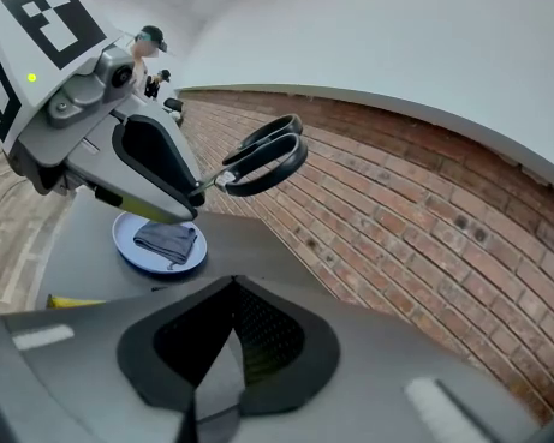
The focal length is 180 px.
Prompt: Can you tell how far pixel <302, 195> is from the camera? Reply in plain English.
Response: The z-distance from the camera to pixel <302, 195> is 82.9 centimetres.

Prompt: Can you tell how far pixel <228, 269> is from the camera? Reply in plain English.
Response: The z-distance from the camera to pixel <228, 269> is 51.5 centimetres.

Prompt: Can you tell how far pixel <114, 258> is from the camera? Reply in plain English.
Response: The z-distance from the camera to pixel <114, 258> is 30.2 centimetres.

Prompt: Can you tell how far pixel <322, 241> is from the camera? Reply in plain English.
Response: The z-distance from the camera to pixel <322, 241> is 74.9 centimetres.

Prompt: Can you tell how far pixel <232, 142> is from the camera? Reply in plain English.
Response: The z-distance from the camera to pixel <232, 142> is 124.0 centimetres.

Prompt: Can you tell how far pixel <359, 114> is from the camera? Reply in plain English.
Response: The z-distance from the camera to pixel <359, 114> is 65.5 centimetres.

